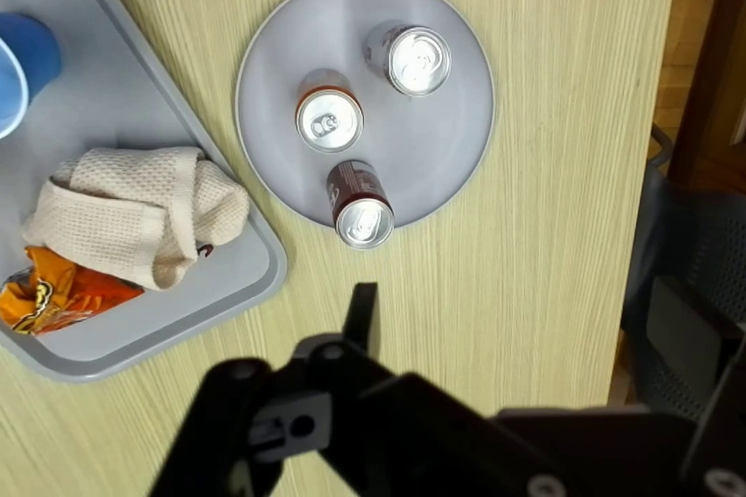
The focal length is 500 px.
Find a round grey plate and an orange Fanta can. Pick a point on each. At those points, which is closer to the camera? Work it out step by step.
Round grey plate: pixel (450, 183), depth ≈ 58.1 cm
Orange Fanta can: pixel (329, 119), depth ≈ 41.9 cm
Comparison: 41.9 < 58.1
Closer: orange Fanta can
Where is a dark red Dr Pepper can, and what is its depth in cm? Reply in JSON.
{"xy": [358, 187], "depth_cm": 47.5}
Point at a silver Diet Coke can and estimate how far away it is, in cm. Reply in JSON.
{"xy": [416, 61], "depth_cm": 41.3}
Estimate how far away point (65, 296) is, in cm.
47.7
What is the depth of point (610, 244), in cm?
68.6
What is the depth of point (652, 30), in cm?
56.0
